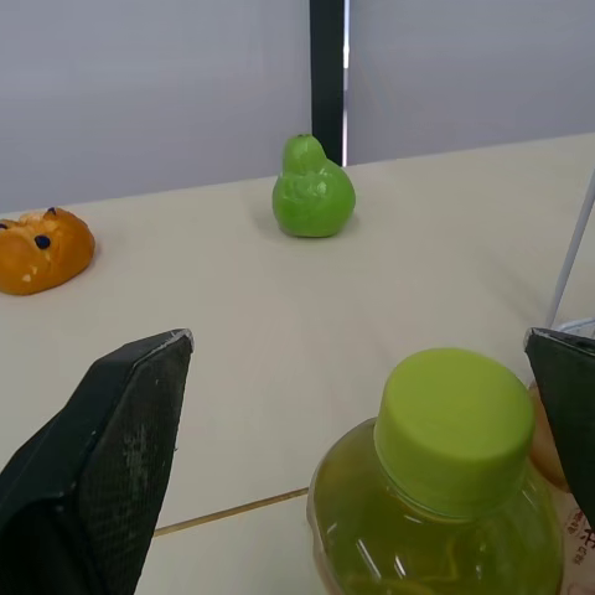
Question: How wide does the hand have to open to take the green pear-shaped toy at pixel [312, 192], in centimetres? Format: JSON
Answer: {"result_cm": 6.8}

